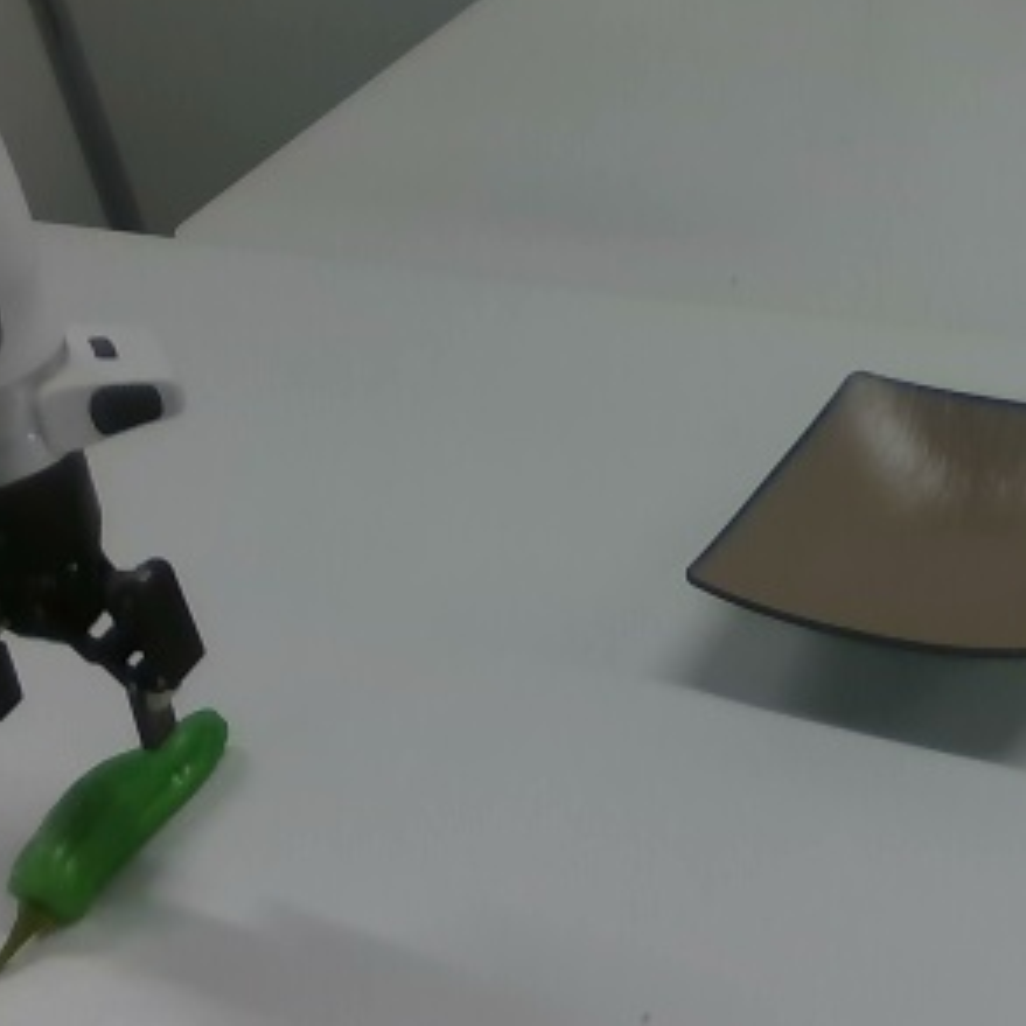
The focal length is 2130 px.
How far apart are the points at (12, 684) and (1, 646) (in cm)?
2.4
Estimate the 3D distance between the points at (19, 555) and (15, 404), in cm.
8.0
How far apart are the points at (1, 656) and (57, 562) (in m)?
0.119
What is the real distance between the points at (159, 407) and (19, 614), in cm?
13.7
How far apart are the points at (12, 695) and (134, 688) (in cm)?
10.3
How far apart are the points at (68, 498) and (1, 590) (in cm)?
7.0
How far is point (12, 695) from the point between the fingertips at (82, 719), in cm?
4.4
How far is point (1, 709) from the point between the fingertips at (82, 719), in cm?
4.4
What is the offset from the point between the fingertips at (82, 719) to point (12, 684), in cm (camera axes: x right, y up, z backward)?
-4.0, 1.6, -1.5
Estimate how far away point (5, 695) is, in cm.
108.3
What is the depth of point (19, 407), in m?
0.938
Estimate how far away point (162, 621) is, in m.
1.006
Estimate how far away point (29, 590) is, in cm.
101.4
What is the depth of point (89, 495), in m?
1.003
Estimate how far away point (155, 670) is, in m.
1.012
